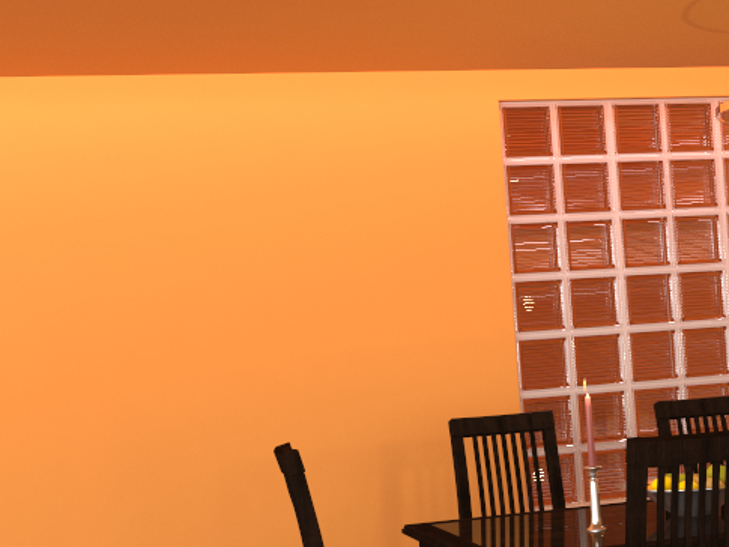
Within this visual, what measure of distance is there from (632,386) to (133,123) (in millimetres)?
1677

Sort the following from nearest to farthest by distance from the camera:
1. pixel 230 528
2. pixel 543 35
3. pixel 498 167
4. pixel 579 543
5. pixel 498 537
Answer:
pixel 579 543 < pixel 498 537 < pixel 543 35 < pixel 230 528 < pixel 498 167

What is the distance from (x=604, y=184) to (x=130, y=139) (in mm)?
1427

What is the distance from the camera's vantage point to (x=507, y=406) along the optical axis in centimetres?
395

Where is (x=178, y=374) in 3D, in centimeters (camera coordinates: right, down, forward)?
(-52, 29, 376)

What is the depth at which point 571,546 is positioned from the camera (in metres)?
2.56

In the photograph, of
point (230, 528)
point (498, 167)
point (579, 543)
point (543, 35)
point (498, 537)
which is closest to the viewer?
point (579, 543)

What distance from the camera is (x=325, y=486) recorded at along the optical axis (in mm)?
3823

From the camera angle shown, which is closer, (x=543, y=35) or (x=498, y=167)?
(x=543, y=35)

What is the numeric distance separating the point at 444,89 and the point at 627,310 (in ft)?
2.87

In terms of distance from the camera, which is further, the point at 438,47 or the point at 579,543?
the point at 438,47

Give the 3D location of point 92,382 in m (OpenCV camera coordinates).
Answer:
(-0.75, 0.30, 3.72)

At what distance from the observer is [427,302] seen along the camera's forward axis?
3927 millimetres

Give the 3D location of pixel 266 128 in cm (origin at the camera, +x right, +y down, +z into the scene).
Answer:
(-28, -41, 387)

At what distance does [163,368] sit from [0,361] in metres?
0.43

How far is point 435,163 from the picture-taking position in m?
3.96

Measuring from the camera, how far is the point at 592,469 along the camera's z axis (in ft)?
9.04

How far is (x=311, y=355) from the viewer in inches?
151

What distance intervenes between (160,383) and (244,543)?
20.1 inches

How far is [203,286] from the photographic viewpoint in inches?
149

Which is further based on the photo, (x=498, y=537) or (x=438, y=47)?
(x=438, y=47)

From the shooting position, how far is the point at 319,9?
287 cm

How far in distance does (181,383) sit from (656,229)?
1.53 m
